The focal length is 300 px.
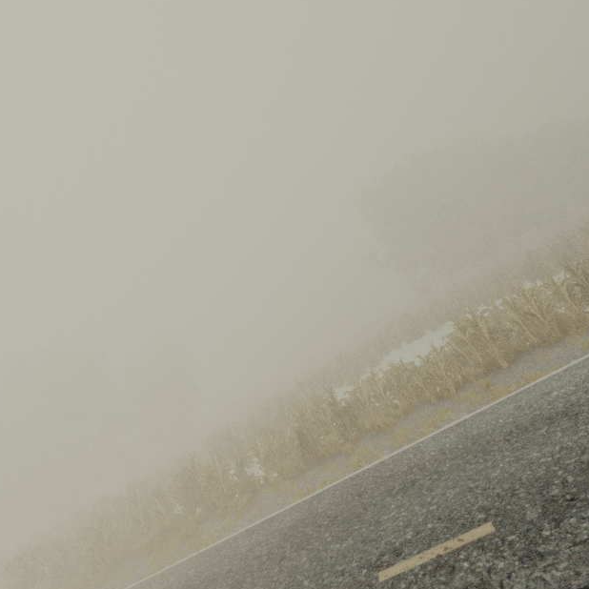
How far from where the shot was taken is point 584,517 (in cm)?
366

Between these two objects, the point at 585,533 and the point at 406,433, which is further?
the point at 406,433

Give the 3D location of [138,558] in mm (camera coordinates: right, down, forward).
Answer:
(-5539, 9372, 10926)

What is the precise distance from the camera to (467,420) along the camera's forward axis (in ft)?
24.2

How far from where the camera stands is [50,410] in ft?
103

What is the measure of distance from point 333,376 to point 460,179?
32.7 meters

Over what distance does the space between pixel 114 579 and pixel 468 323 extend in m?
14.6

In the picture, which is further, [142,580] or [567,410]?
[142,580]

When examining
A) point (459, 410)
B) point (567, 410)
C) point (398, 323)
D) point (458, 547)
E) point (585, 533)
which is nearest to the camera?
point (585, 533)

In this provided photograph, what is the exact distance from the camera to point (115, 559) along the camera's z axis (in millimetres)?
11756

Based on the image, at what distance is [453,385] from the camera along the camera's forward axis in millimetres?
9754

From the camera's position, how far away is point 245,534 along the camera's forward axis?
808 centimetres

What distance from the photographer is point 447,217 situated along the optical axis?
3260 centimetres

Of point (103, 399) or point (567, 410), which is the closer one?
point (567, 410)

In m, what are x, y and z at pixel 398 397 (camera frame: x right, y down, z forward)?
(3.96, 3.92, 11.64)

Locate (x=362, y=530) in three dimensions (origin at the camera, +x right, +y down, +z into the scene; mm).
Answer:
(1235, 4273, 5584)

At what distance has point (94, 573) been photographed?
1229cm

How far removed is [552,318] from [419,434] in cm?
566

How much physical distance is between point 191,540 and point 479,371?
10.9 meters

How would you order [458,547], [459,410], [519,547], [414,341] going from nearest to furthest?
[519,547], [458,547], [459,410], [414,341]
